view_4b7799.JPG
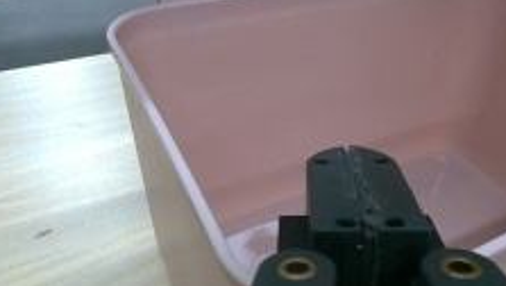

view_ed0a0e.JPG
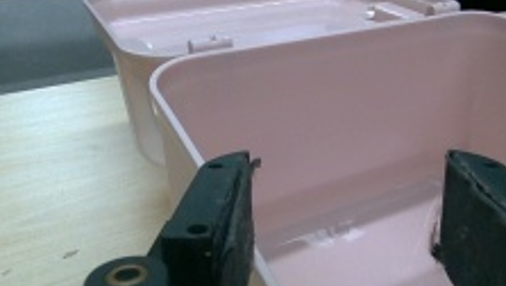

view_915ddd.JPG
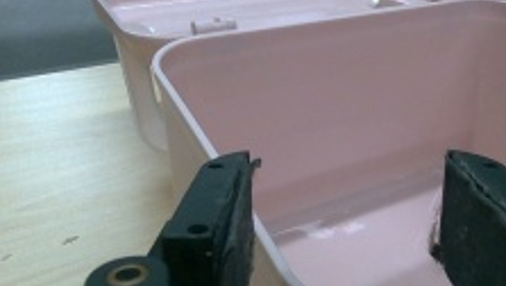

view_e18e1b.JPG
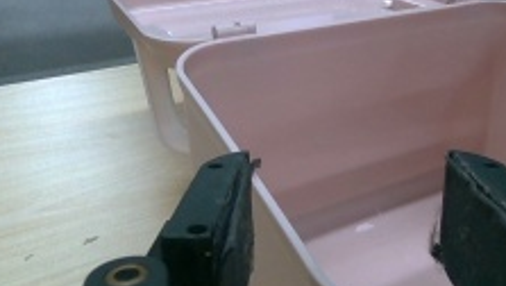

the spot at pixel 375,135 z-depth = 298mm
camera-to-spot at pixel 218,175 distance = 93mm
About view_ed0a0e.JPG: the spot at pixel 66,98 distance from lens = 439mm
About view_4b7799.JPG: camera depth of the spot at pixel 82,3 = 2229mm
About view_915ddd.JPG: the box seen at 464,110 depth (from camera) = 317mm
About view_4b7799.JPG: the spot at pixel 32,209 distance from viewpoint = 296mm
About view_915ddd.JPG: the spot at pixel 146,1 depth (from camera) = 363mm
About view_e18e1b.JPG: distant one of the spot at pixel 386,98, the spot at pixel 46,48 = the spot at pixel 46,48
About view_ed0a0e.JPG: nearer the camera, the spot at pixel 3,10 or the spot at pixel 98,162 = the spot at pixel 98,162
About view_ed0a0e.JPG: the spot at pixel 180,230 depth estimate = 77mm
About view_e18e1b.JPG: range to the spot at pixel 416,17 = 260mm
